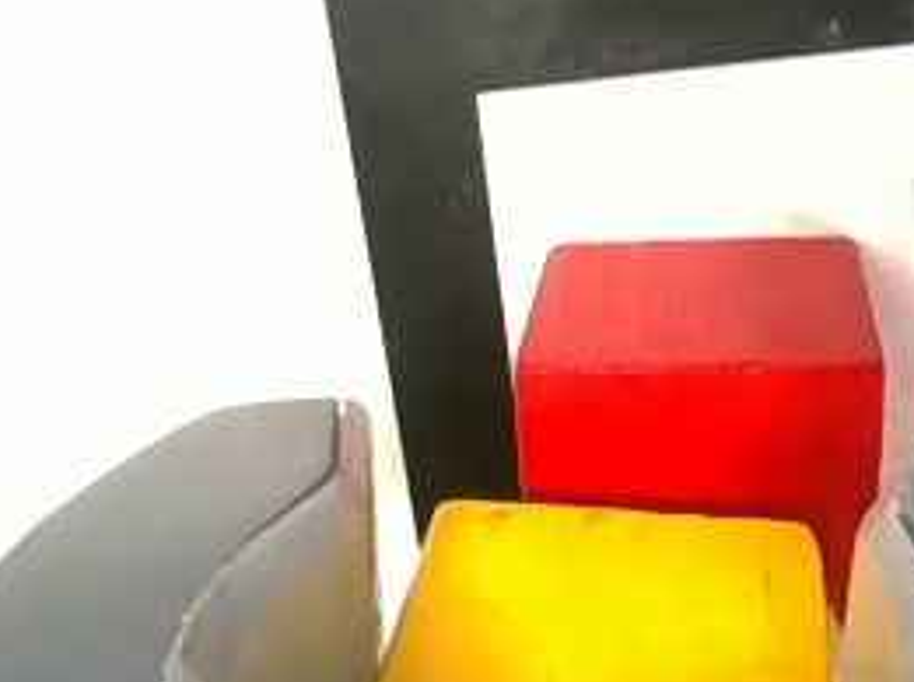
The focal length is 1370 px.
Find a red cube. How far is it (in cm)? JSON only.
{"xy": [702, 379], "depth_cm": 14.6}
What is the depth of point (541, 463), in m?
0.153
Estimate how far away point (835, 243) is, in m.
0.173
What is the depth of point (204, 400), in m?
0.210
